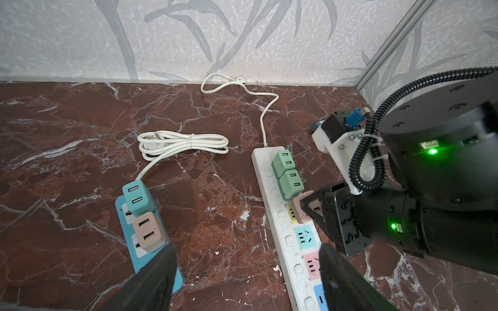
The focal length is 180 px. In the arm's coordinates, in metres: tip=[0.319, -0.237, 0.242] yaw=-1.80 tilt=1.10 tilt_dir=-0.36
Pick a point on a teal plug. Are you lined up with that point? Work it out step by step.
Teal plug: at (139, 199)
Where the gripper would land if it went straight down: (212, 277)
Error right in the picture ≈ -0.116 m
Error up in the picture ≈ 0.084 m
Picture right, in the arm's axes = (cos(yaw), sin(yaw)) = (cos(-1.80), sin(-1.80)) = (-0.227, -0.974)
Picture up, in the arm's axes = (-sin(yaw), cos(yaw)) = (0.974, -0.227)
Move = error right × picture right + error up × picture up = -0.116 × (-0.227, -0.974) + 0.084 × (0.974, -0.227) = (0.108, 0.094) m
Goal = tip + move = (0.319, -0.237) + (0.108, 0.094) = (0.427, -0.143) m
Length of the move = √(0.108² + 0.094²) = 0.143 m
Lined up (within 0.02 m)? 0.143 ≥ 0.02, so no
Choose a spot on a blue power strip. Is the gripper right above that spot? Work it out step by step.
Blue power strip: at (120, 202)
Where the gripper would land if it went straight down: (212, 277)
Error right in the picture ≈ -0.156 m
Error up in the picture ≈ 0.092 m
Picture right, in the arm's axes = (cos(yaw), sin(yaw)) = (cos(-1.80), sin(-1.80)) = (-0.227, -0.974)
Picture up, in the arm's axes = (-sin(yaw), cos(yaw)) = (0.974, -0.227)
Move = error right × picture right + error up × picture up = -0.156 × (-0.227, -0.974) + 0.092 × (0.974, -0.227) = (0.125, 0.131) m
Goal = tip + move = (0.319, -0.237) + (0.125, 0.131) = (0.444, -0.106) m
Length of the move = √(0.125² + 0.131²) = 0.181 m
Lined up (within 0.02 m)? 0.181 ≥ 0.02, so no
